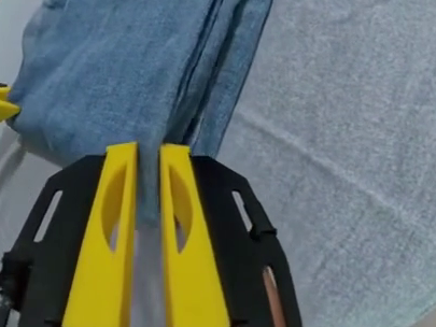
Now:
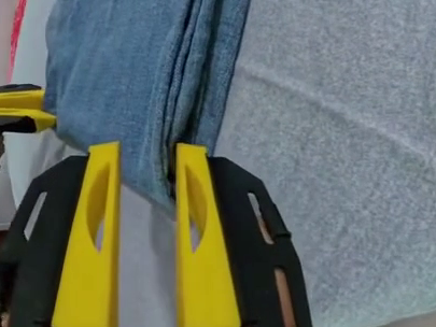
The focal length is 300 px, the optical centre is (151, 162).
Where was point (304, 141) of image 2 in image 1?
[292, 187]
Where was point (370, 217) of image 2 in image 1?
[346, 255]
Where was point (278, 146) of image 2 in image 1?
[268, 189]
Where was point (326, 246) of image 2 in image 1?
[306, 278]
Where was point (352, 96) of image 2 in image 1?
[339, 155]
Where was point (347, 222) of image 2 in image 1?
[325, 258]
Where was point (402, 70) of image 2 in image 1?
[383, 139]
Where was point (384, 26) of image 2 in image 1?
[373, 101]
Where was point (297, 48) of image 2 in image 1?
[295, 107]
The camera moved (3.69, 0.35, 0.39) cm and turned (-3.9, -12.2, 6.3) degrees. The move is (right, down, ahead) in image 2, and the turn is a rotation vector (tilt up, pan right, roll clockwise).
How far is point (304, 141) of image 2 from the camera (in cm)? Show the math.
Same point in image 1: (292, 187)
Lens distortion: too large to triangulate
Depth ≈ 13.0 cm
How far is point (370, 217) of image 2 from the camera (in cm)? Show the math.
Same point in image 1: (346, 255)
Lens distortion: too large to triangulate
Depth ≈ 10.2 cm
